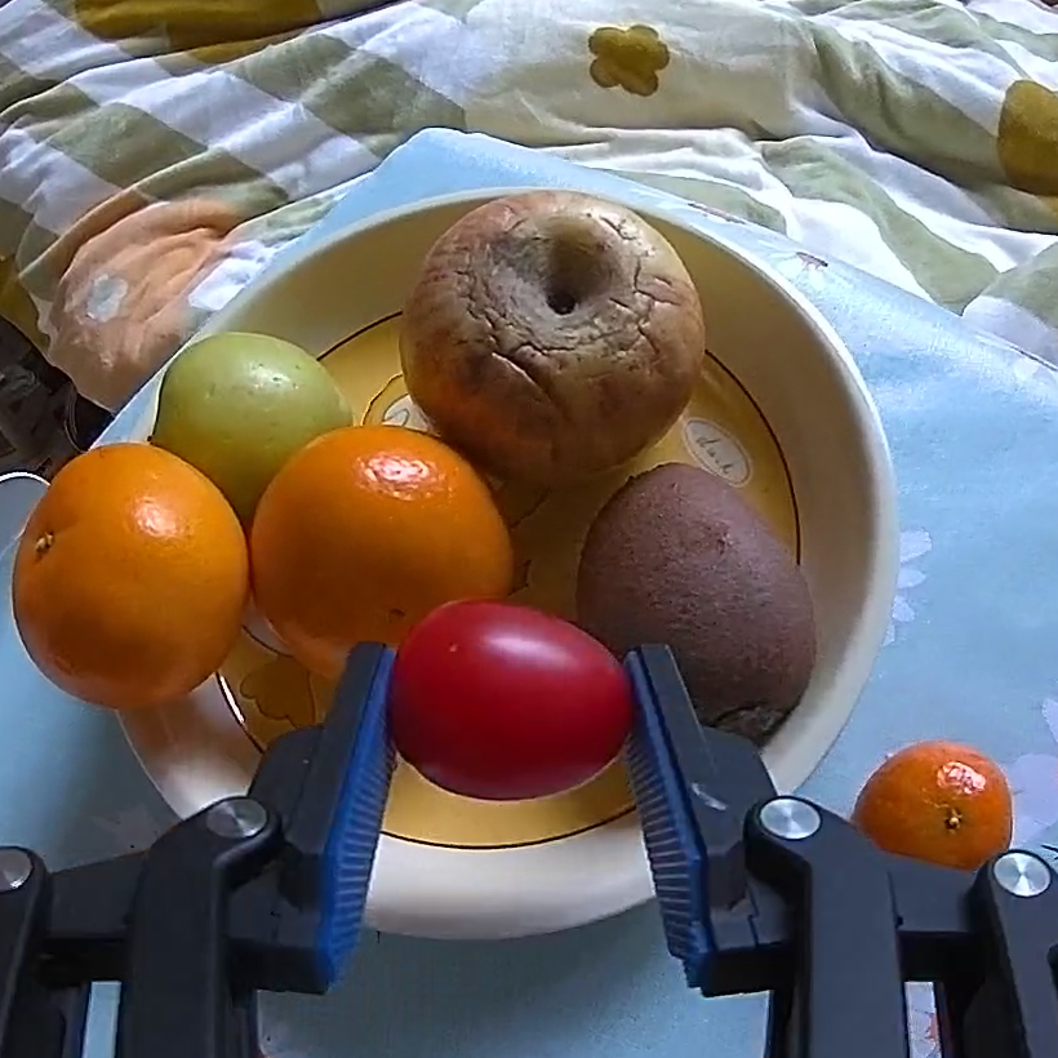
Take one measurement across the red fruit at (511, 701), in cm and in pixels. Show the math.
Physical size ~ 2.9 cm
Edges: (507, 801), (515, 604)
Size in pixels = sqrt((515 - 507)**2 + (801 - 604)**2) = 197 px
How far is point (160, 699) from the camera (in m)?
0.152
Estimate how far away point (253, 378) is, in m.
0.187
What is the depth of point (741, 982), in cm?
6.6
